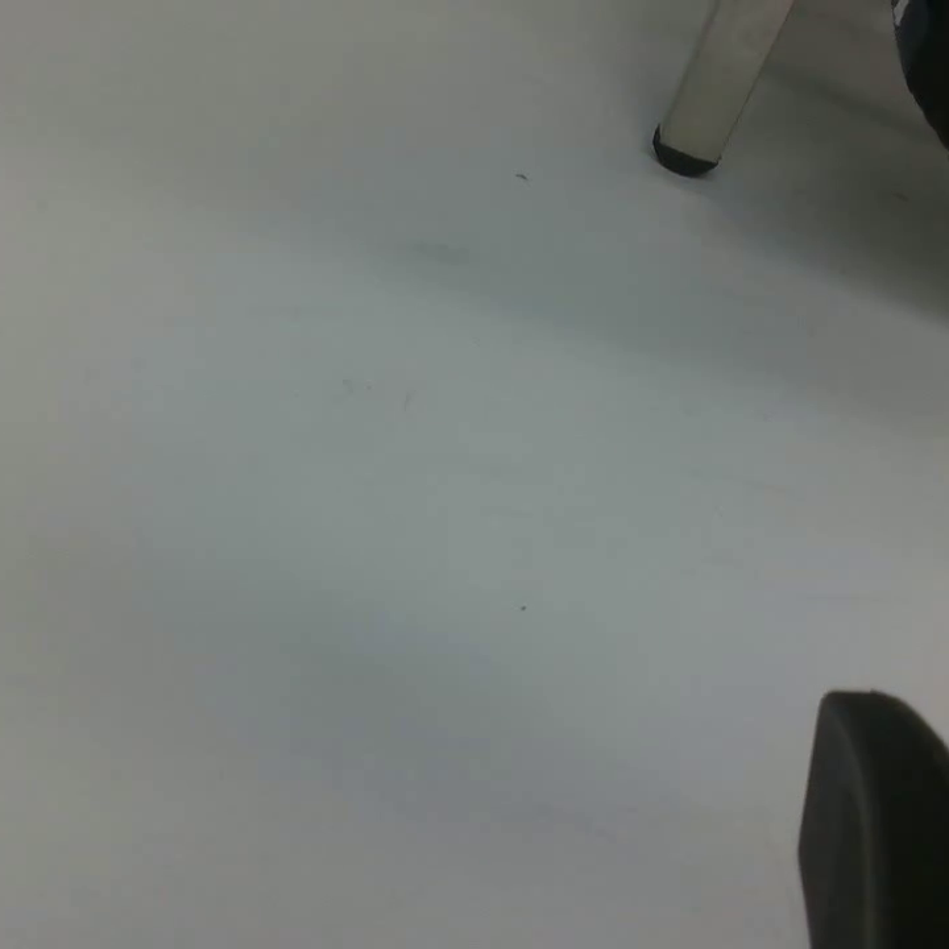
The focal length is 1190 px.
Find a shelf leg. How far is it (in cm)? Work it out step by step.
Location: (720, 79)
Endpoints: (685, 65), (750, 94)
Size in the image = sqrt((750 - 685)**2 + (94 - 65)**2) = 71 px
Actual size ~ 2.2 cm
Distance = focal length * actual size / size in the image = 1190 * 2.2 / 71 = 36.9 cm
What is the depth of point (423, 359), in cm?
29.8
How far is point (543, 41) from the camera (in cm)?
42.7
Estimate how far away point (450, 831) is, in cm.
21.7
